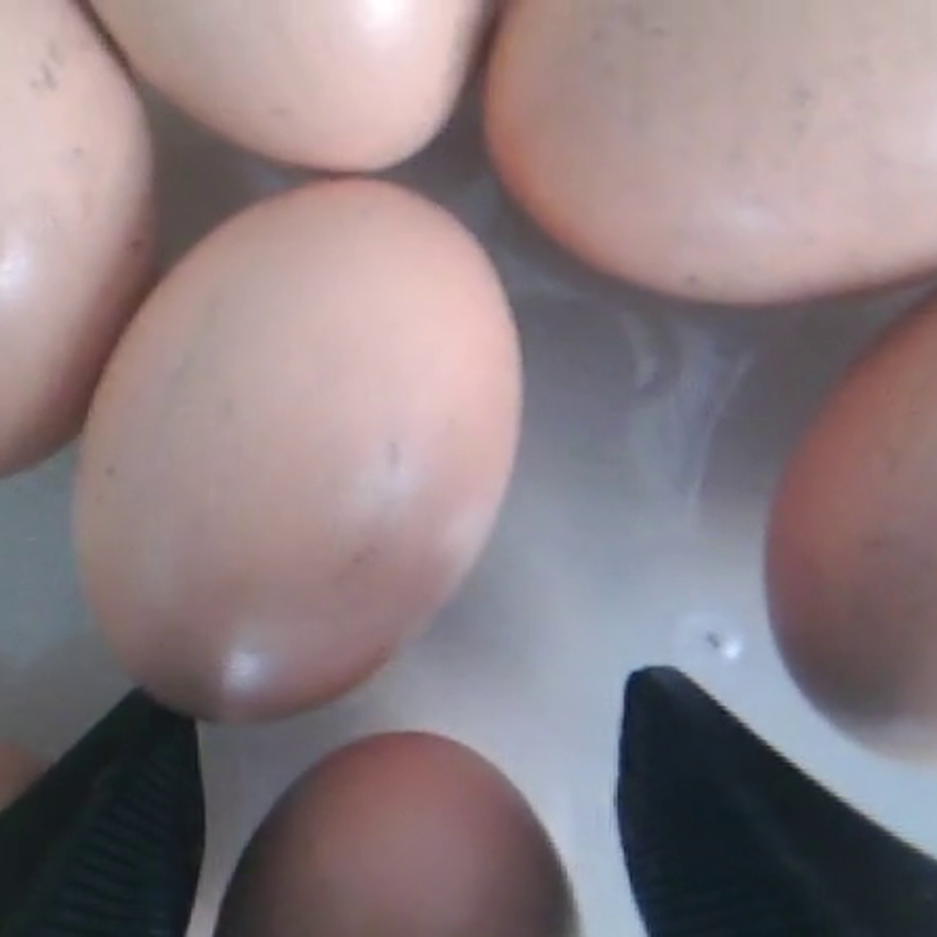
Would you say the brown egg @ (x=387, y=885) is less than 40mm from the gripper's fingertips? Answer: Yes.
